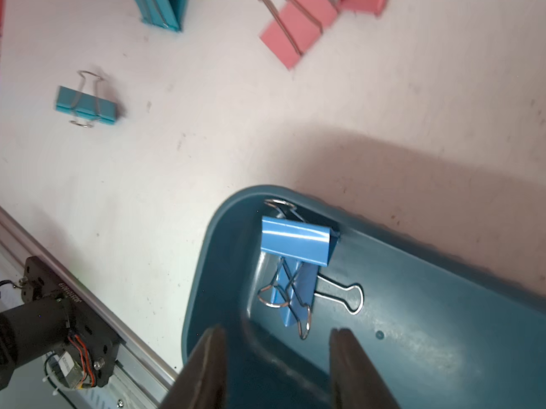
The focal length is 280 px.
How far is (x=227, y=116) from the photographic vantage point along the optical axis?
0.817ft

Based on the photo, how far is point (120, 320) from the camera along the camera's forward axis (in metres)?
0.349

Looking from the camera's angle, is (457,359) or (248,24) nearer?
(457,359)

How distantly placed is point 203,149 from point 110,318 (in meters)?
0.234

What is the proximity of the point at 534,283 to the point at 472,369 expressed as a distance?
63 mm

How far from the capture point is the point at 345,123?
0.203m

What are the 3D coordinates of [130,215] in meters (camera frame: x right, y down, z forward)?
(-0.159, 0.010, 0.323)

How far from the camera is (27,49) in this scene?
39.1cm

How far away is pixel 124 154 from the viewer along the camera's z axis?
0.318 m

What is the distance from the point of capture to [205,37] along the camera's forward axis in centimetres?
25.1

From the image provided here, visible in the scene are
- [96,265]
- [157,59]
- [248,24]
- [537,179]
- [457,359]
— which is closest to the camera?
[537,179]

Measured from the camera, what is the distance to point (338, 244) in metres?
0.212

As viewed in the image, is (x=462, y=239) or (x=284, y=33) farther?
(x=284, y=33)

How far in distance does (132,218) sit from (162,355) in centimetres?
14.3

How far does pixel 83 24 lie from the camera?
329 mm

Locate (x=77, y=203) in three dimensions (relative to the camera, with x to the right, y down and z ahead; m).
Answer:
(-0.246, -0.002, 0.367)

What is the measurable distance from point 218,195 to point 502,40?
0.230m
